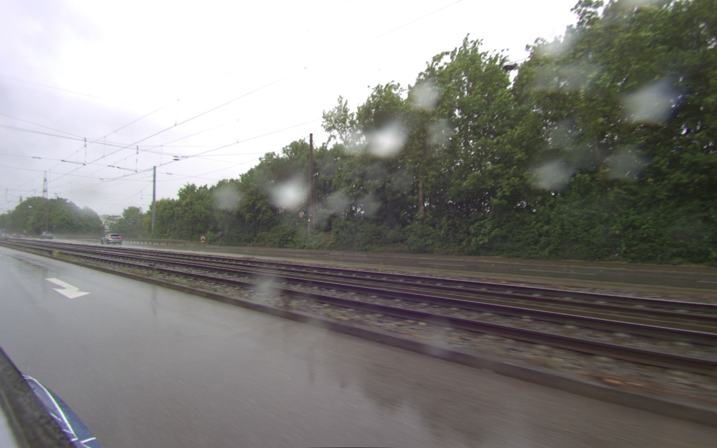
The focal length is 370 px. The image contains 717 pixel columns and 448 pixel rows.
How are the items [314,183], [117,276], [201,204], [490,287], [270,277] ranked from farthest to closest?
1. [201,204]
2. [314,183]
3. [117,276]
4. [270,277]
5. [490,287]

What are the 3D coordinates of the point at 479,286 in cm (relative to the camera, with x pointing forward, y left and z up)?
(1021, -347, -171)

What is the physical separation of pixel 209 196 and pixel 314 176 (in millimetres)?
18101

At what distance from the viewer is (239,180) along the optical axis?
44367 millimetres

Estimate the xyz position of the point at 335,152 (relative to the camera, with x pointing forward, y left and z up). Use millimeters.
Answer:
(39211, 1850, 7173)

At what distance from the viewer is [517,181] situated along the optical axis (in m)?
23.2

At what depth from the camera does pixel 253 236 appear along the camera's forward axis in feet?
144

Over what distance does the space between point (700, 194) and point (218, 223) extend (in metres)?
46.1

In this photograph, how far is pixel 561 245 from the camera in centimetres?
2253

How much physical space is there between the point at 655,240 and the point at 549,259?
17.1 feet

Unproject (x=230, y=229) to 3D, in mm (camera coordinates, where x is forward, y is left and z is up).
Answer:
(45886, 15102, -777)

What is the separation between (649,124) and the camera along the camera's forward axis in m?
19.5

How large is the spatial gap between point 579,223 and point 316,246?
2239 centimetres

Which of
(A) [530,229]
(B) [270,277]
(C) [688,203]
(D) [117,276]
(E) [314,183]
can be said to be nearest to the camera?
(B) [270,277]

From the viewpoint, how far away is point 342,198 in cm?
3485

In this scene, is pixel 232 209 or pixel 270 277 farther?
pixel 232 209

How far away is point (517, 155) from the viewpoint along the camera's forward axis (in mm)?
23620

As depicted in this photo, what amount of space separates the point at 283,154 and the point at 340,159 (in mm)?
8164

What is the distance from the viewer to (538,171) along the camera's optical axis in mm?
23884

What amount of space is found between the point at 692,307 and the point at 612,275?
51.7ft

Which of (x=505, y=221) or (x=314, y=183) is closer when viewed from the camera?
(x=505, y=221)

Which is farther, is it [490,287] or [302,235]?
[302,235]

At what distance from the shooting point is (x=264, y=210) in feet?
135
